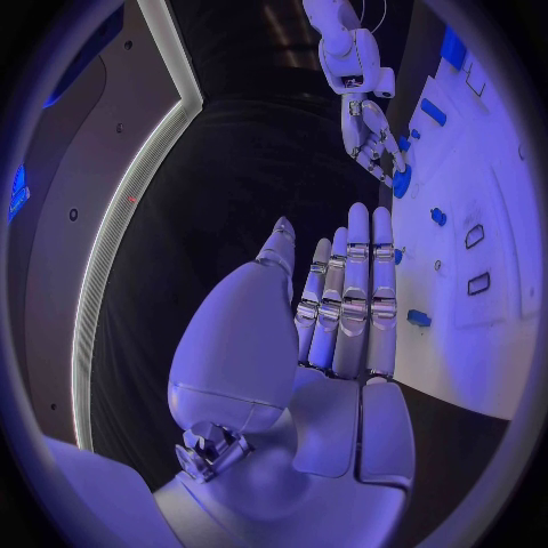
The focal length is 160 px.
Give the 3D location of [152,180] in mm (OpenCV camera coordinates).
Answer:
(-936, -564, 847)

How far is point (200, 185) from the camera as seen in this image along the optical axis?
2.476 feet

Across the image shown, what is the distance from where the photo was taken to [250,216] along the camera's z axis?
26.36 inches

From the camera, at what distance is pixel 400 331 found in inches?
6.68

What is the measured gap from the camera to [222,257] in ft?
2.100

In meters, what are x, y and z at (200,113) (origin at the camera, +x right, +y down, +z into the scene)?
(-0.705, -1.184, 1.012)

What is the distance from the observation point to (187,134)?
36.93 inches

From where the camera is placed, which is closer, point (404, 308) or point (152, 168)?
point (404, 308)

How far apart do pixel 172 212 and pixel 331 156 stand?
2.956 feet

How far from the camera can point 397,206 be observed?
0.245 meters

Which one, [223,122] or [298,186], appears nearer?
[298,186]

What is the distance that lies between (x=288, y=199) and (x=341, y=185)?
266 millimetres

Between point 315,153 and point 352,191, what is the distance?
25.4 cm

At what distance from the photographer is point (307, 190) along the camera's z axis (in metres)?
0.666

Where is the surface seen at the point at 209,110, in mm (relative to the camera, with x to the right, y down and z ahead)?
(-607, -1180, 999)

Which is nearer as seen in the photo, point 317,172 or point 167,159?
point 317,172

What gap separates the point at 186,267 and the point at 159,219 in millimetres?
378

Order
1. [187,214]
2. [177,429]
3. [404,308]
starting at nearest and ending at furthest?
[404,308] → [177,429] → [187,214]

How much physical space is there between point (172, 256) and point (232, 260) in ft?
1.108

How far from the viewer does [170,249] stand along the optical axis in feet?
2.231

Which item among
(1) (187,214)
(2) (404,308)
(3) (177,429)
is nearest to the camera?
(2) (404,308)

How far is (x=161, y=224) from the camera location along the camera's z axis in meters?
0.727

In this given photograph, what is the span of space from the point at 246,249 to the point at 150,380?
2.324 feet
